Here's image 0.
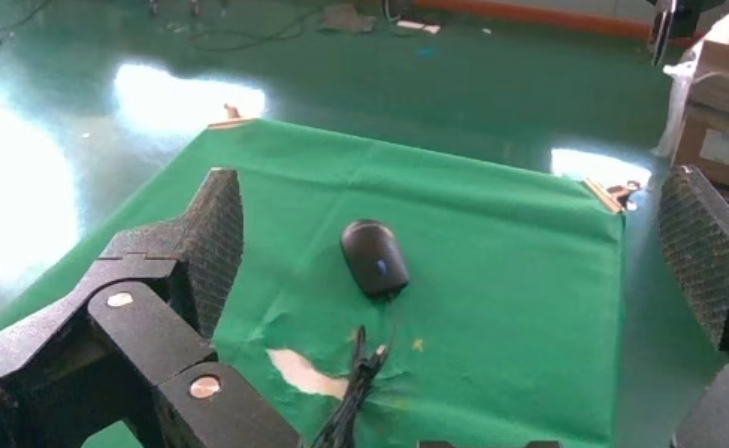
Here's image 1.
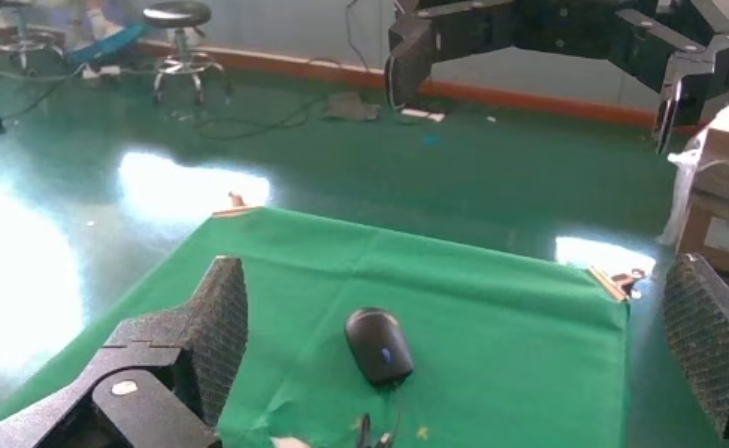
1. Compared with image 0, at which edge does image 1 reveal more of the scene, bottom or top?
top
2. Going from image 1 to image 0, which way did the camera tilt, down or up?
down
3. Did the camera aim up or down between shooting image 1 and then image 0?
down
